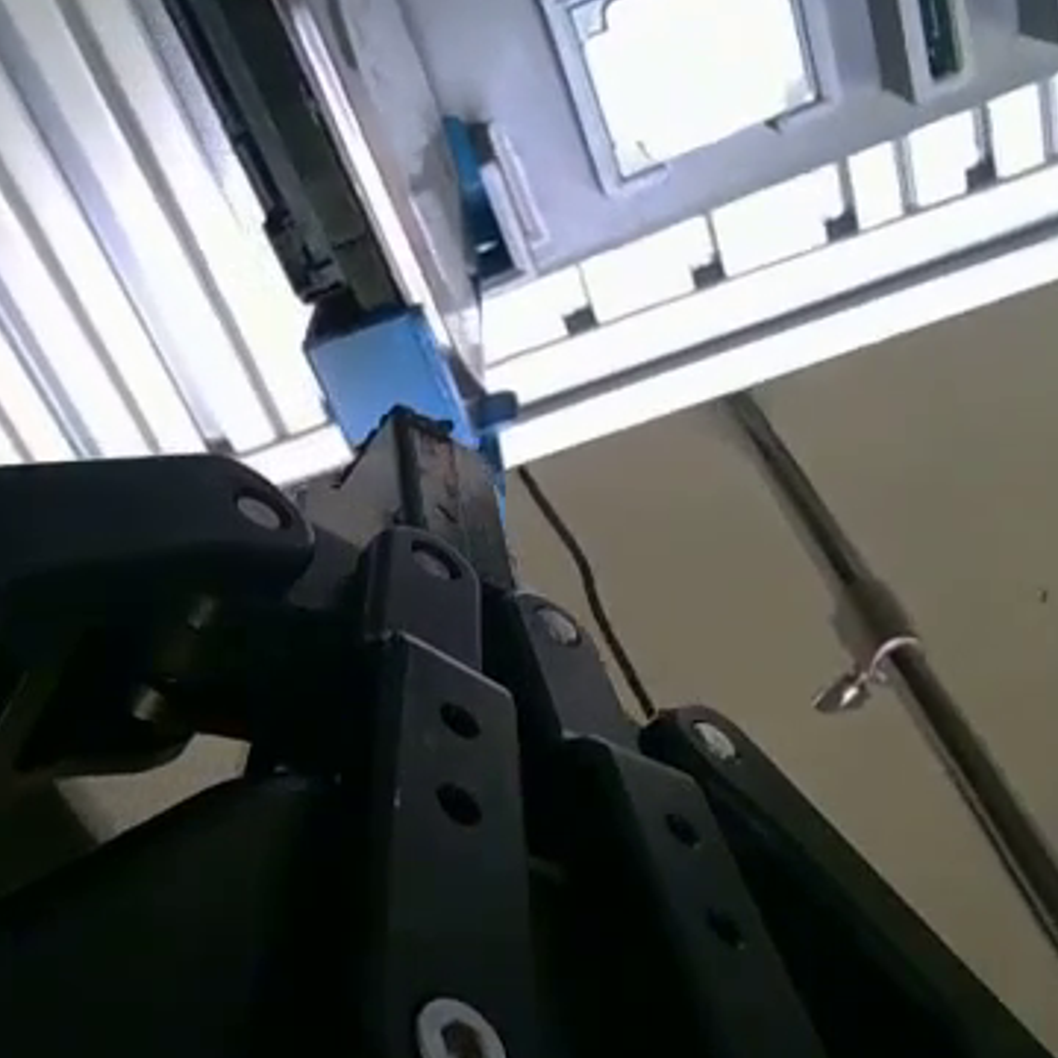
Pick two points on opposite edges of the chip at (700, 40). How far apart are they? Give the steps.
Real size ≈ 5.8 cm
Endpoints: (572, 89), (797, 4)
Size in the image = √((797 - 572)² + (89 - 4)²) = 241 px
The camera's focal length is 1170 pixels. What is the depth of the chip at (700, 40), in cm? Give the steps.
Depth = focal length · real size / size in the image = 1170 · 5.8 / 241 = 28.2 cm
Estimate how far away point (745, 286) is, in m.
0.35
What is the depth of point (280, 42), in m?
0.17
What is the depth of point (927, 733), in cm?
47.7
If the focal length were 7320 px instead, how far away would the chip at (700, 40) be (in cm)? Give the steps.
Depth = focal length · real size / size in the image = 7320 · 5.8 / 241 = 176.2 cm
